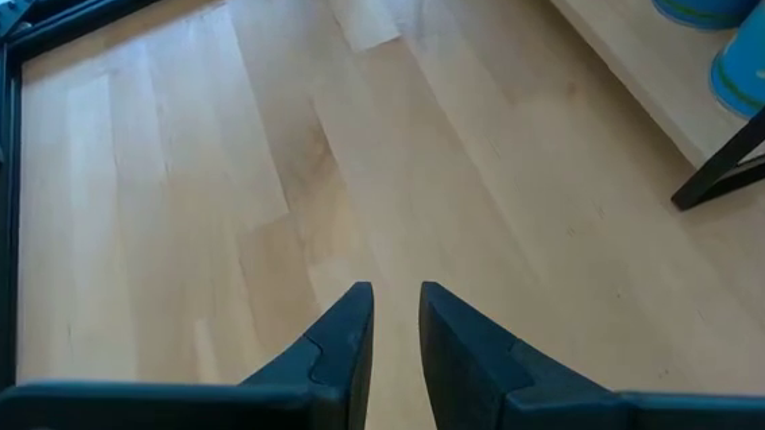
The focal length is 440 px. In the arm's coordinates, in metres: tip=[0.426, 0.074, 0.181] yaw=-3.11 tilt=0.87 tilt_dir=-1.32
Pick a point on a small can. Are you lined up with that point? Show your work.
Small can: pixel (707, 3)
Going straight down, the gripper lands at: (443, 392)
Gap right in the picture ~ 0.181 m
Gap up in the picture ~ 0.205 m
Picture right, in the arm's axes = (cos(yaw), sin(yaw)) = (cos(-3.11), sin(-3.11)) = (-1.000, -0.032)
Picture up, in the arm's axes = (-sin(yaw), cos(yaw)) = (0.032, -1.000)
Move = gap right * picture right + gap up * picture up = 0.181 * (-1.000, -0.032) + 0.205 * (0.032, -1.000) = (-0.174, -0.211) m
New position = tip + move = (0.426, 0.074) + (-0.174, -0.211) = (0.252, -0.137) m
Distance to move = sqrt((-0.174)**2 + (-0.211)**2) = 0.273 m
Lined up (within 0.02 m)? 0.273 >= 0.02, so no
